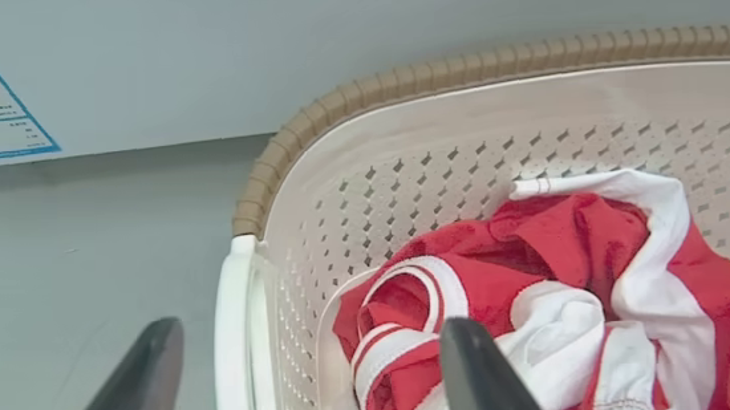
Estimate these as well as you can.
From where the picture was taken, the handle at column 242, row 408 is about 18.5 centimeters away.
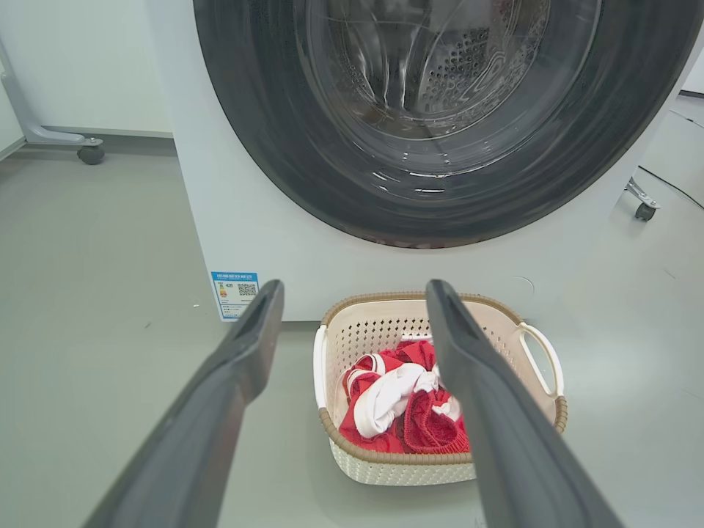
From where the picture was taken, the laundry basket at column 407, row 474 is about 39.0 centimeters away.
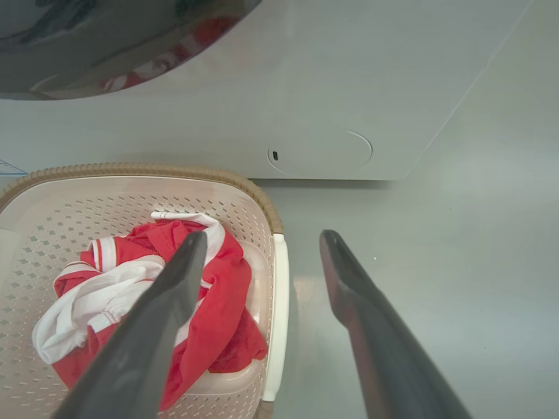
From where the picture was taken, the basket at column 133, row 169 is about 25.1 centimeters away.
